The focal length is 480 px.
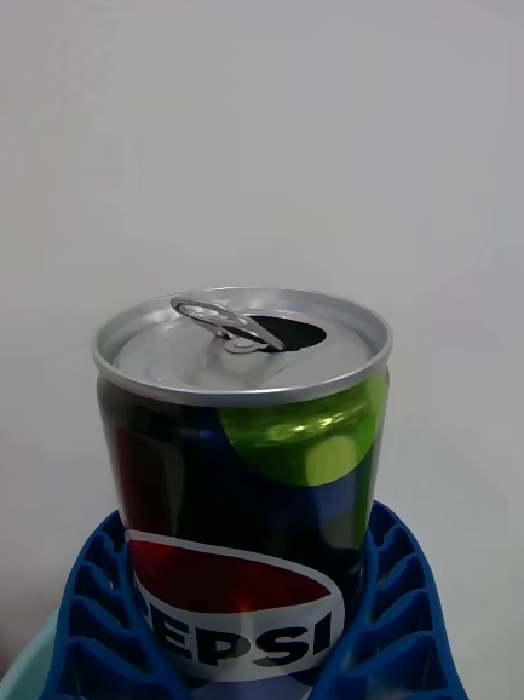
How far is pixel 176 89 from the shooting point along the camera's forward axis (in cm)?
15.6

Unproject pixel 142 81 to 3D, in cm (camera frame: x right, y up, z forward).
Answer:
(-3.9, 8.8, 15.4)

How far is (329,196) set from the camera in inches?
7.02

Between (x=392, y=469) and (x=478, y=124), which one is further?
(x=392, y=469)

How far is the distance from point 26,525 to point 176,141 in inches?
7.03

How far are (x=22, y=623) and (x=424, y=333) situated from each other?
242 mm

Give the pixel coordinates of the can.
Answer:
(246, 482)

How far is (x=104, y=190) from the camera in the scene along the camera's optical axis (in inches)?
6.49

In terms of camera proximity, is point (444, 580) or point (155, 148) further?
point (444, 580)

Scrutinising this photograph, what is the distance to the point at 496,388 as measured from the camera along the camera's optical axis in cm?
22.7

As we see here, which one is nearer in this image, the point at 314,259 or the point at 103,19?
the point at 103,19

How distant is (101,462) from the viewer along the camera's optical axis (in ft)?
0.682

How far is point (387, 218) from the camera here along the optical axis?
185mm

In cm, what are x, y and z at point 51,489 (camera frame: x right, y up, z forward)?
(-9.4, -6.2, 20.9)

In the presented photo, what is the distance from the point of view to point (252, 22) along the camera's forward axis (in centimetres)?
15.2

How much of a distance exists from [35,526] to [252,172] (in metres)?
0.182

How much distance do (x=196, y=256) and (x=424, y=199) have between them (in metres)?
0.091

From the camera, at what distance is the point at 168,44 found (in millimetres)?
151
